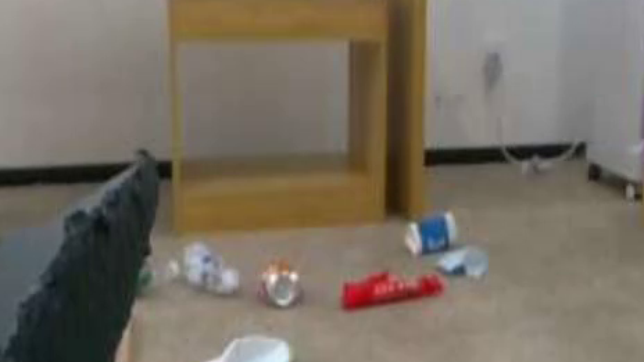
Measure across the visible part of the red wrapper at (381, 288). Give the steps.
Real size ≈ 21.4 cm
Edge pixels: (342, 295), (439, 278)
Size in pixels = √((439 − 342)² + (295 − 278)²) = 98 px
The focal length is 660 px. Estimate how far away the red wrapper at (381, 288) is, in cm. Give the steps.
Depth = focal length × real size / size in pixels = 660 × 21.4 / 98 = 144.1 cm
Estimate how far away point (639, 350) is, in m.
1.216
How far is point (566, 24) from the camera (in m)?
2.580
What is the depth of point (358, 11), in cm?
178.1
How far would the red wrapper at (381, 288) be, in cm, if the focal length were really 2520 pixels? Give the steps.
Depth = focal length × real size / size in pixels = 2520 × 21.4 / 98 = 550.3 cm
